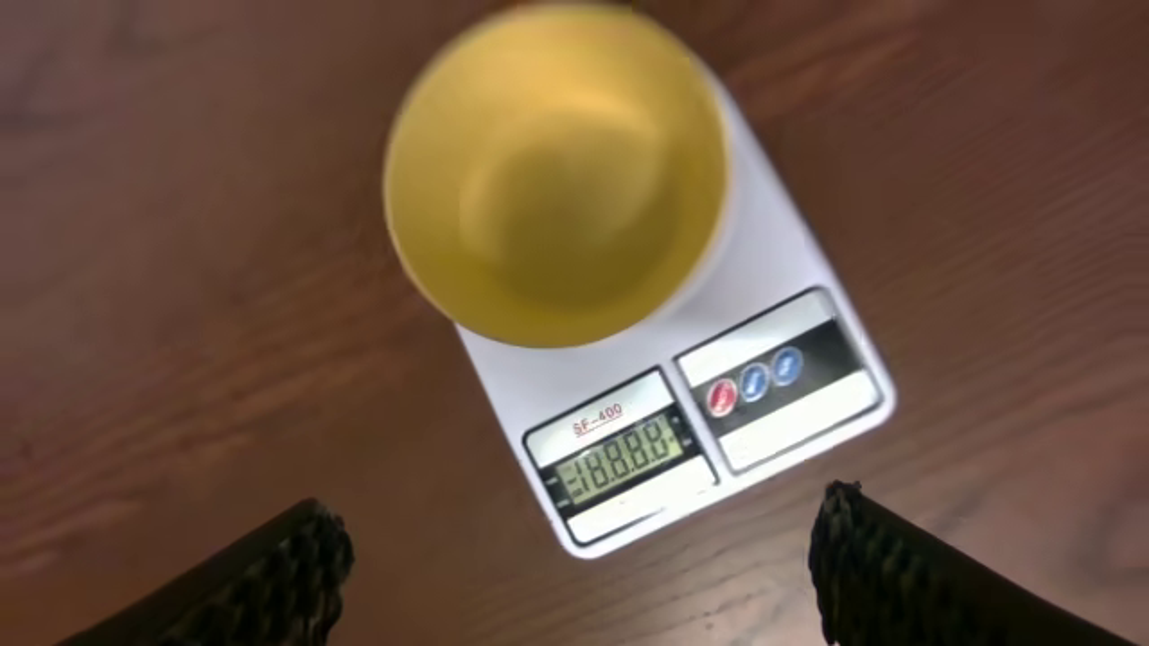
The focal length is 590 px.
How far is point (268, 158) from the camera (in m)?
0.317
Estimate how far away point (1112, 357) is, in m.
0.236
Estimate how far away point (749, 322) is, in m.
0.244
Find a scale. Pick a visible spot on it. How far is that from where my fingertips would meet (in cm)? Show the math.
Where the fingertips would meet: at (573, 529), depth ≈ 9.5 cm
Scale: at (745, 270), depth ≈ 24.4 cm
Ahead = object depth − fingertip depth = 24.4 − 9.5 = 14.9 cm
Right of the fingertips ≈ 7.1 cm
Down from the fingertips ≈ -5.6 cm
Total distance = √(ahead² + right² + down²) = √(14.9² + 7.1² + (-5.6)²) = 17.4 cm
